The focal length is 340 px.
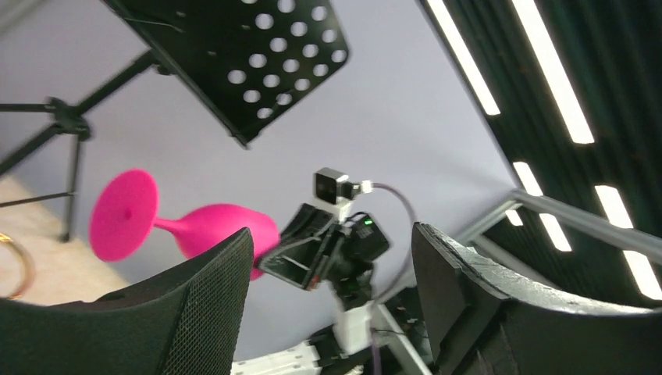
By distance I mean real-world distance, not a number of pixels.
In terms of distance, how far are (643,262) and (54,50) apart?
11.204 ft

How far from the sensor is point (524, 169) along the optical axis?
3130 mm

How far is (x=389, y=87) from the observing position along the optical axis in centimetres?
81.6

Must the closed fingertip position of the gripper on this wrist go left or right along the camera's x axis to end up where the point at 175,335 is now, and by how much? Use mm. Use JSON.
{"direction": "left", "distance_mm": 35}

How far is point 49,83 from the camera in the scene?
0.71 m

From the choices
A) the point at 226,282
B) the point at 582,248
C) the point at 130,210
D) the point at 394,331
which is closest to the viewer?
the point at 226,282

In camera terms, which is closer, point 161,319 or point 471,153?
point 161,319

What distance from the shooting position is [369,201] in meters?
0.88

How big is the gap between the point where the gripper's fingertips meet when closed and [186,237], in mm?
226

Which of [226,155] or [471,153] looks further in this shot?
[471,153]

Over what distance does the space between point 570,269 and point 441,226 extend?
3.44 metres

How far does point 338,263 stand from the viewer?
0.48 meters

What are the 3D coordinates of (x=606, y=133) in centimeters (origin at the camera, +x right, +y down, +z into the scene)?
(162.2, -32.6, 200.5)

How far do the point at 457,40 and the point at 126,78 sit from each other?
284.1 centimetres

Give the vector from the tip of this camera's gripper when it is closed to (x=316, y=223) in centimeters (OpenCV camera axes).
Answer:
(-2.6, 2.7, 28.4)

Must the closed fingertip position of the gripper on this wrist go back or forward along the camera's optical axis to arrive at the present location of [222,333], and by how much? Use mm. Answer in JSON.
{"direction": "back", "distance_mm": 45}

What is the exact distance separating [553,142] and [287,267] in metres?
2.72

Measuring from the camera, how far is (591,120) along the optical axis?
2.04 metres

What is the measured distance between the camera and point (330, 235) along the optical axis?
442 mm

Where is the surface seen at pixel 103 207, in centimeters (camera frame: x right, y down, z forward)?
(-18.9, 1.6, 27.1)

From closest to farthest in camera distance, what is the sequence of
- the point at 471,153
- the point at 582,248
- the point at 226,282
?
the point at 226,282 → the point at 471,153 → the point at 582,248

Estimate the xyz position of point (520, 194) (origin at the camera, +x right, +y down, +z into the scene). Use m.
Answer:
(0.492, 0.020, 0.897)

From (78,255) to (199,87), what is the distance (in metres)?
0.48

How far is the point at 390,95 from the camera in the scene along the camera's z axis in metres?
0.82

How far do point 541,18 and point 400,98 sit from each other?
5.348 feet

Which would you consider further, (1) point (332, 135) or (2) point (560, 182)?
(2) point (560, 182)

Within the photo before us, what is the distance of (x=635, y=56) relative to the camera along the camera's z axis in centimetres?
157.1
